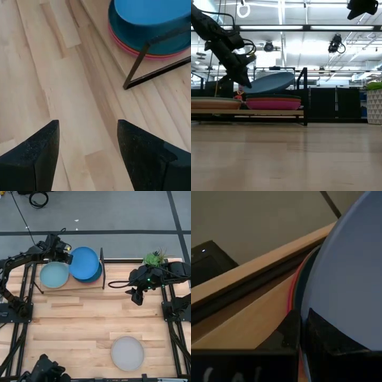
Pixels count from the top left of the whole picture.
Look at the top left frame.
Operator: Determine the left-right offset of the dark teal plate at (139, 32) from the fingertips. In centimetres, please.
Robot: From here, 12.4 cm to the right.
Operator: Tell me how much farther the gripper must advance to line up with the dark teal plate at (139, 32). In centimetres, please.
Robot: Approximately 27.8 cm.
